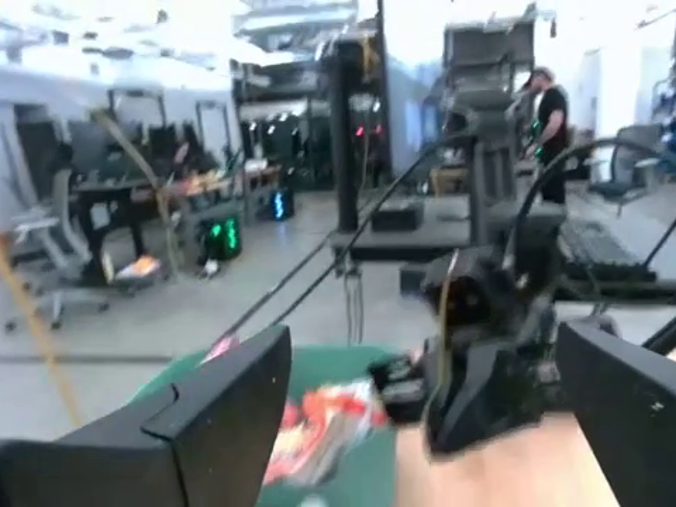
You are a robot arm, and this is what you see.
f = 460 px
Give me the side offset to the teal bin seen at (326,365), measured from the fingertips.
The off-center distance of the teal bin seen at (326,365) from the gripper centerline is 73 millimetres to the left.
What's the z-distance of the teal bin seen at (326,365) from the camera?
The camera depth at the teal bin seen at (326,365) is 540 millimetres.
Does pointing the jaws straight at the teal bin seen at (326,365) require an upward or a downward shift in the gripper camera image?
To line up on the teal bin seen at (326,365), the camera view shows the gripper should go down.
